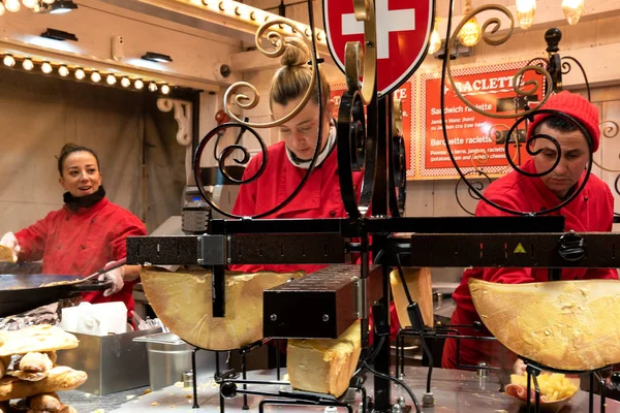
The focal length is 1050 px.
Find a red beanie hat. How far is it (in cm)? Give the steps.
Pixel: (574, 110)
Opposite edges: (540, 107), (598, 121)
Apparent span = √((598 - 540)² + (121 - 107)²) = 60 px
Actual span ≈ 20.0 cm
Distance from the camera = focal length · actual span / apparent span = 1050 · 20.0 / 60 = 350.0 cm
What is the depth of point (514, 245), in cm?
257.6
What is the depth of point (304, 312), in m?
2.247
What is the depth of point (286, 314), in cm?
225.5
